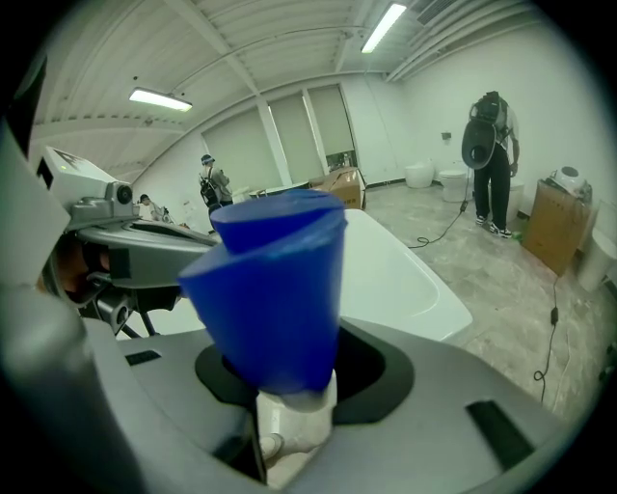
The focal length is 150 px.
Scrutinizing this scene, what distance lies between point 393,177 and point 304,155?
228.7 cm

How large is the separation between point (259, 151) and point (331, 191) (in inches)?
89.87

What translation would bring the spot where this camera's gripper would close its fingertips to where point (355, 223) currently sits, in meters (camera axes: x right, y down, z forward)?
(0.229, -0.153, 0.578)

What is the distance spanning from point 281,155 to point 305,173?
706 millimetres

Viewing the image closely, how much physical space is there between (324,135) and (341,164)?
0.791m

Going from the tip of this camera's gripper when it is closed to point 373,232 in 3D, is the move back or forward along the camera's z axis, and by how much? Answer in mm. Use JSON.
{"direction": "forward", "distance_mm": 448}

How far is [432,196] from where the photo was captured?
6.795 ft

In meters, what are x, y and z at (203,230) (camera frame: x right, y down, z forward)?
(-3.096, -0.410, 3.734)

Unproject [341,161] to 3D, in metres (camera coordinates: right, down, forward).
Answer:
(0.774, -1.976, 3.186)

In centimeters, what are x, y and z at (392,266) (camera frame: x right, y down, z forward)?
(25.1, 6.8, 40.2)

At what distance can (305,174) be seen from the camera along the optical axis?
3.364 meters

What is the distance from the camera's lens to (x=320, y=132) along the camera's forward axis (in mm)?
2856

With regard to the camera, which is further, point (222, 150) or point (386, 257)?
point (222, 150)

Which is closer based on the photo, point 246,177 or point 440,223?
point 440,223

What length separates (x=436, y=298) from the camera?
25.0cm

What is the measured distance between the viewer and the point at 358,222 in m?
0.673

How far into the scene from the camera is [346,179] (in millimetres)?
1962

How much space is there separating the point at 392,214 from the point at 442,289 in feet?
6.322

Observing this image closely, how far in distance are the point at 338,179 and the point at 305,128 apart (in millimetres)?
1980

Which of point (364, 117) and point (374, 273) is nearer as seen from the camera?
point (374, 273)

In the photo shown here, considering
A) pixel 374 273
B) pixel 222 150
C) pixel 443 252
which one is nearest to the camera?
pixel 374 273

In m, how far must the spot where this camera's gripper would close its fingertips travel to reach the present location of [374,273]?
0.388

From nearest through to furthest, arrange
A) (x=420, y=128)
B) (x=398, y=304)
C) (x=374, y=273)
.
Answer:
(x=398, y=304), (x=374, y=273), (x=420, y=128)

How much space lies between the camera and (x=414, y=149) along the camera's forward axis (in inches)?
108.32

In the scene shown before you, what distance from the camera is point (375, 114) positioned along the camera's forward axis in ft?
8.187

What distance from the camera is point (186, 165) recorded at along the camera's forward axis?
2870 millimetres

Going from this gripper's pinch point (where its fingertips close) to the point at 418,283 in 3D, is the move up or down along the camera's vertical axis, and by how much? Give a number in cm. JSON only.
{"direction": "down", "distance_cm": 4.5}
